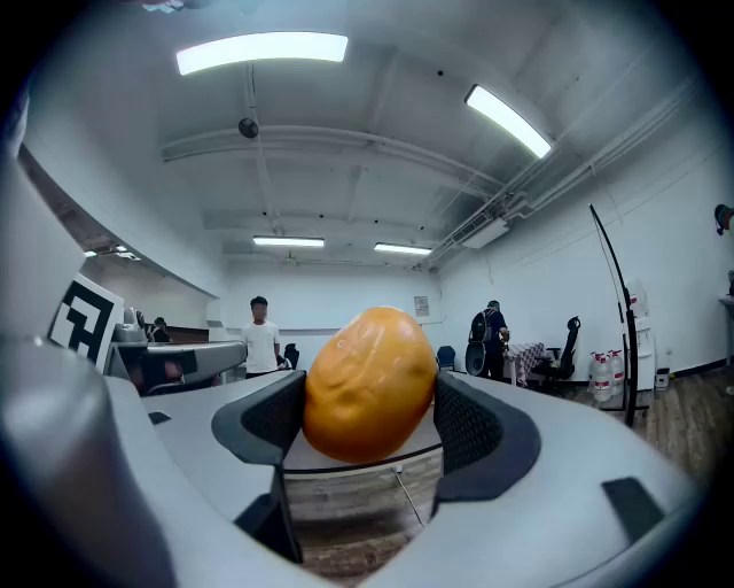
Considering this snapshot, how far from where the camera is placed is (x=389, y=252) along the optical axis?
191.60 inches

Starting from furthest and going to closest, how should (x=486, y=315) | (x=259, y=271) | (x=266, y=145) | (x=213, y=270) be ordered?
(x=259, y=271)
(x=213, y=270)
(x=486, y=315)
(x=266, y=145)

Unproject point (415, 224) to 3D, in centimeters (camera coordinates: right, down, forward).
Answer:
(108.4, -151.6, 384.4)

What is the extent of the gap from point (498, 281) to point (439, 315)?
7.024 ft

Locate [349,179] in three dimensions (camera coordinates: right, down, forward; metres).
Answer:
(-0.325, -1.837, 2.634)

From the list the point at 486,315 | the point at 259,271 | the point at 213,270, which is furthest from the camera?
the point at 259,271

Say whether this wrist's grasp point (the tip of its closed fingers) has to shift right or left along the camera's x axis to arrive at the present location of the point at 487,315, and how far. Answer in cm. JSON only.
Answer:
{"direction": "right", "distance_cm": 178.8}

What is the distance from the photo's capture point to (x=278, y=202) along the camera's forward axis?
292.4 centimetres

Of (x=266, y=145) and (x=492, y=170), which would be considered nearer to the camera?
(x=266, y=145)

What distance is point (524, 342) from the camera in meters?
2.725

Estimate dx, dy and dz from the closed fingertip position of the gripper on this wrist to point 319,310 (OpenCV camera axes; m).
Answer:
(-1.282, 0.481, 4.364)

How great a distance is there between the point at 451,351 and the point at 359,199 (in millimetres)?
4283

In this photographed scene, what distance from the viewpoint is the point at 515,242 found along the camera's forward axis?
9.739 ft

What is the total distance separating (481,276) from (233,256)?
6.396 meters

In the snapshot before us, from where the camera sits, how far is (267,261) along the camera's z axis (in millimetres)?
4460

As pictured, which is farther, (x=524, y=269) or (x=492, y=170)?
(x=524, y=269)

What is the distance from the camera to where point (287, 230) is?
3.575m

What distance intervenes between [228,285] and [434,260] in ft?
18.636

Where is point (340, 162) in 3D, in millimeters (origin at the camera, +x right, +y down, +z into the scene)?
(-409, -1815, 2161)

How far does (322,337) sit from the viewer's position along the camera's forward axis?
435.6 cm

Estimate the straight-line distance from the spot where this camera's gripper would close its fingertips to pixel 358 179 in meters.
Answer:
3.099

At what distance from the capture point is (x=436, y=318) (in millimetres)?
5140

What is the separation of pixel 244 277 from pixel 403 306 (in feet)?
14.818

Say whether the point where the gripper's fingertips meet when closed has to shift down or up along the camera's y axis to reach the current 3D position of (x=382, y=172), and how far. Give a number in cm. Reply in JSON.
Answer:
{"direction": "up", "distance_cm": 194.5}

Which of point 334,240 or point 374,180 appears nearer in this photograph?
point 374,180

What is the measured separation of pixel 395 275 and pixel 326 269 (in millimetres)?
2018

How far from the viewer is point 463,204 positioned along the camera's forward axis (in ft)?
10.388
